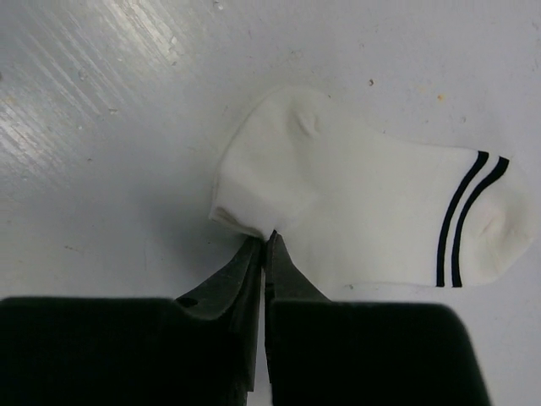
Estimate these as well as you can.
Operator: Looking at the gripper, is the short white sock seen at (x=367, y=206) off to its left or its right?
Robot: Right, no doubt.
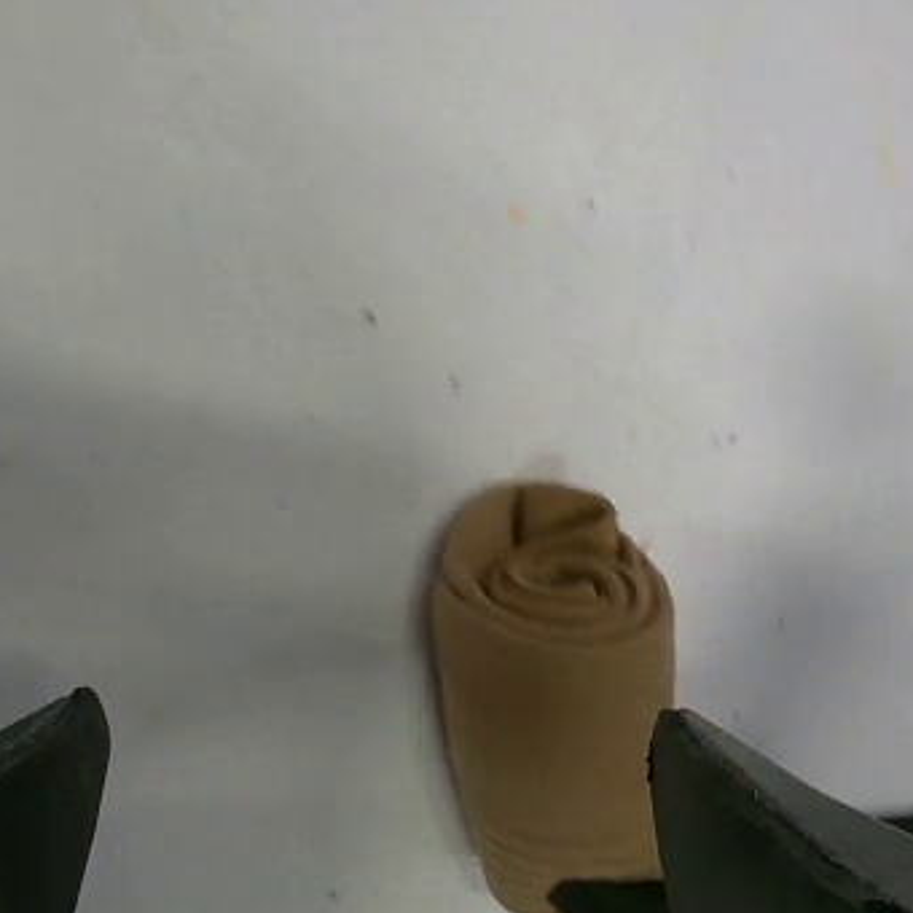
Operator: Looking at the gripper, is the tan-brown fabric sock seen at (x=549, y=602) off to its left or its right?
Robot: Right, no doubt.
